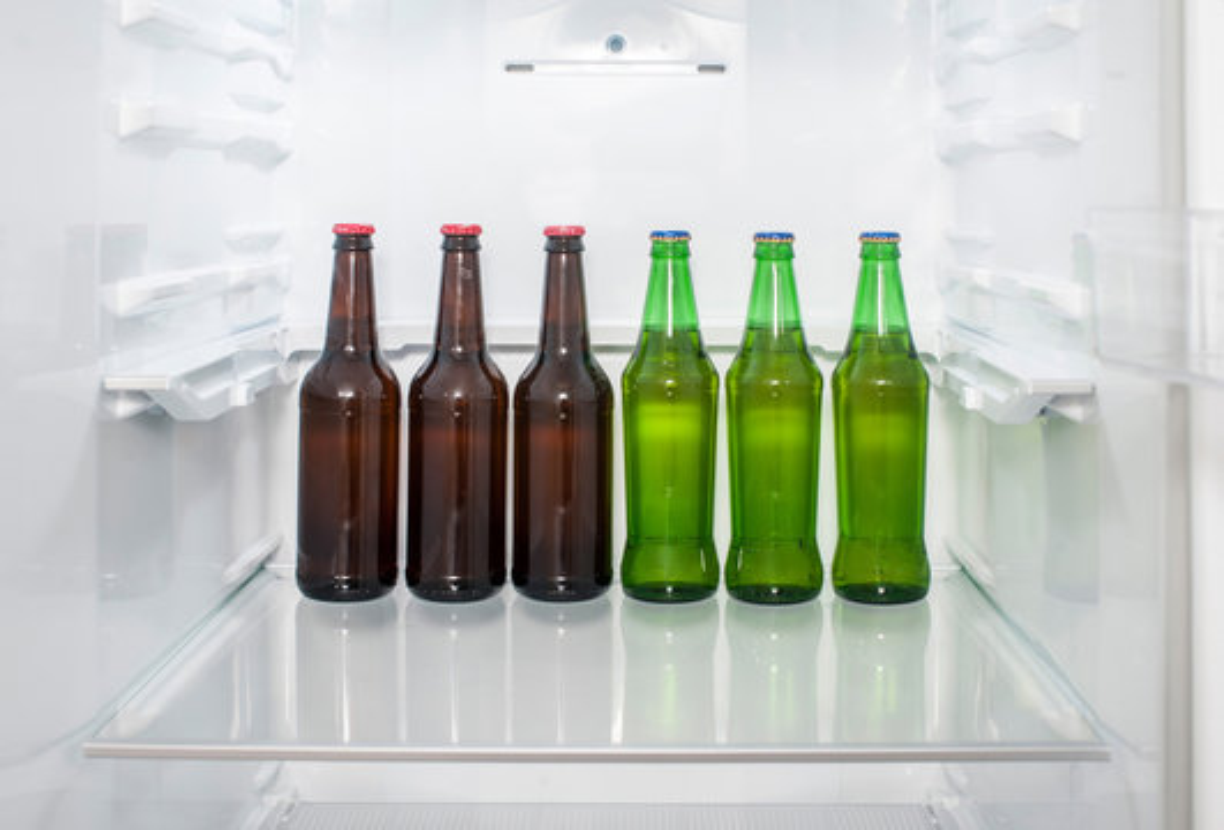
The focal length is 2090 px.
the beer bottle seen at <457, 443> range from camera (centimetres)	142.1
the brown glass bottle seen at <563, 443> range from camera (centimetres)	141.6
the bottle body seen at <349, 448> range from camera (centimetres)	143.1
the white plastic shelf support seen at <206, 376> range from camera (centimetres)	134.0
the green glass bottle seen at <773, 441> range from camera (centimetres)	143.9
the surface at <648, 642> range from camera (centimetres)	135.4
